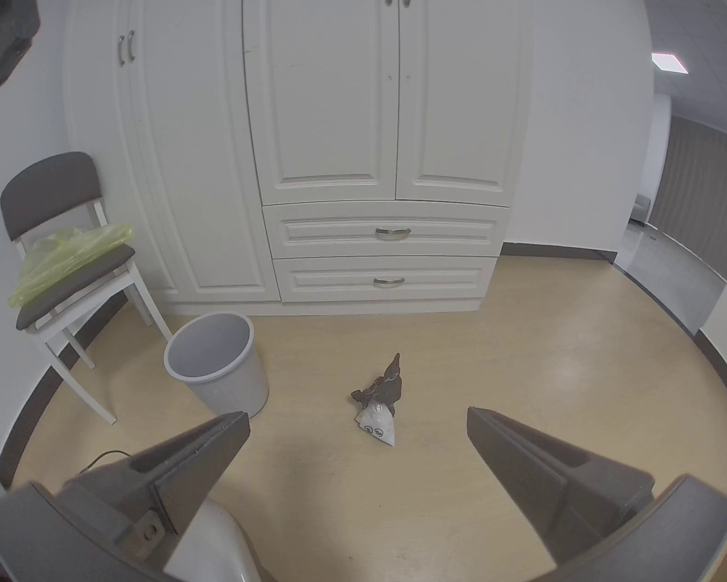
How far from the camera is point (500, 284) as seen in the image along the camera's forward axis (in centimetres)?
113.0

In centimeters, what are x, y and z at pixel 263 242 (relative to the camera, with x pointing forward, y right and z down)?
(72.4, -32.4, -16.0)

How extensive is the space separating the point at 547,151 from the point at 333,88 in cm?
129.2

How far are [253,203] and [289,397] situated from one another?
0.584 m

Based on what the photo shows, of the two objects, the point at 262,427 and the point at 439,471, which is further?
the point at 262,427

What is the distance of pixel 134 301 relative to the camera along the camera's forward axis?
75.2cm

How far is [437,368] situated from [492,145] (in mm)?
701

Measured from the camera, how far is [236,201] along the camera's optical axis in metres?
0.639

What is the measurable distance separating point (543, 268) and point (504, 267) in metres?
0.323

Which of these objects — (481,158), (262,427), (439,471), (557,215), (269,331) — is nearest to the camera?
(439,471)

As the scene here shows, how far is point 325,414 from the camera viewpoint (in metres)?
0.589

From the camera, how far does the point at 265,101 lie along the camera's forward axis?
490 millimetres

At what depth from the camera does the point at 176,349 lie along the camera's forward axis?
0.477 meters

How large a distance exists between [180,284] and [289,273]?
1.552 ft

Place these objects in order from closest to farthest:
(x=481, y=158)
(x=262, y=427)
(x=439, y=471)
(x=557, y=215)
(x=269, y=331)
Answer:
(x=439, y=471) < (x=262, y=427) < (x=481, y=158) < (x=269, y=331) < (x=557, y=215)

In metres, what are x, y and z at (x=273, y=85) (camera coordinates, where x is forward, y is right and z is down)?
(0.468, -0.224, -0.529)

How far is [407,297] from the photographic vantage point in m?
0.882

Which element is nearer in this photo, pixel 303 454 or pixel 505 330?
pixel 303 454

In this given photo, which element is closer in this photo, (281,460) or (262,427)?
(281,460)

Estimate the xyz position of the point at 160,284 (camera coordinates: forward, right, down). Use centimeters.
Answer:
(78.6, -84.4, -3.0)

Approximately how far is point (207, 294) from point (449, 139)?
999 millimetres

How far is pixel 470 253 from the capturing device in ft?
2.567

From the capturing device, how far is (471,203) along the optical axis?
2.236 feet
